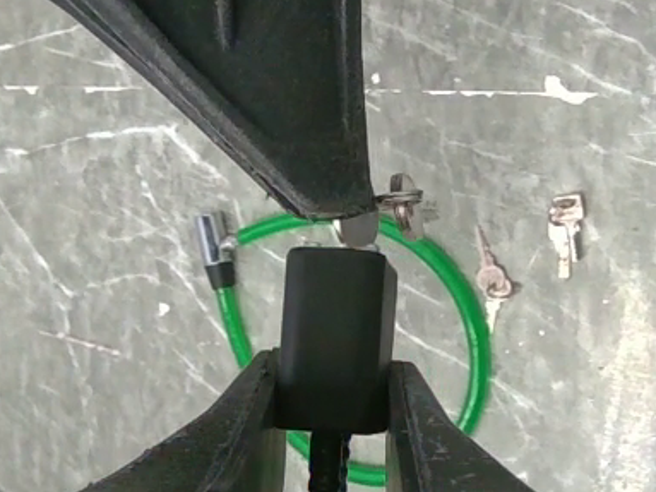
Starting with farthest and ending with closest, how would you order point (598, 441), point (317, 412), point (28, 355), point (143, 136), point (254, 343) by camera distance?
point (28, 355) > point (143, 136) > point (254, 343) > point (598, 441) > point (317, 412)

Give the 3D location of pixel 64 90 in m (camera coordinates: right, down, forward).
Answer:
(-0.235, -0.139, 0.686)

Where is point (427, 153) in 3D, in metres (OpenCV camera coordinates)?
(0.068, -0.062, 0.503)

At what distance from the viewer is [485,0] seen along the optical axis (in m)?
0.484

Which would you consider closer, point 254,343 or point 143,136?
point 254,343

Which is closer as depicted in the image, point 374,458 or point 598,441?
point 598,441

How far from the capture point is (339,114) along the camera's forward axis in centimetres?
13.4

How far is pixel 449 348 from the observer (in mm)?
494

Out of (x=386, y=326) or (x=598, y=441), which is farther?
(x=598, y=441)

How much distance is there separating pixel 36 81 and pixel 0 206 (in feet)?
0.411

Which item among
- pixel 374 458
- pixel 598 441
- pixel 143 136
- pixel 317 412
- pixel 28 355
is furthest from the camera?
pixel 28 355

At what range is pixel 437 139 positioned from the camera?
19.66 inches

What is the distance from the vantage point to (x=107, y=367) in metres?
0.658

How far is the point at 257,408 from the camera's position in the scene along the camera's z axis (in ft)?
0.364

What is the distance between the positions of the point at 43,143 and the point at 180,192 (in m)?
0.172

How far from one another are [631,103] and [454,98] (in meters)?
0.113

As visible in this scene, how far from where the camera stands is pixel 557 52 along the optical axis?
0.459 metres

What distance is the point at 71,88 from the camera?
68.0 centimetres

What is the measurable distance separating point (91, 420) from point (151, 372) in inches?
3.45

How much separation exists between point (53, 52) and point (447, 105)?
390 mm

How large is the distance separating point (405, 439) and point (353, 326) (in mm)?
25

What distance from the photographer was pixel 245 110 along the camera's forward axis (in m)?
0.132

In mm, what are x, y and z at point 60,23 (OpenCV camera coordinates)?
(-237, -198, 687)
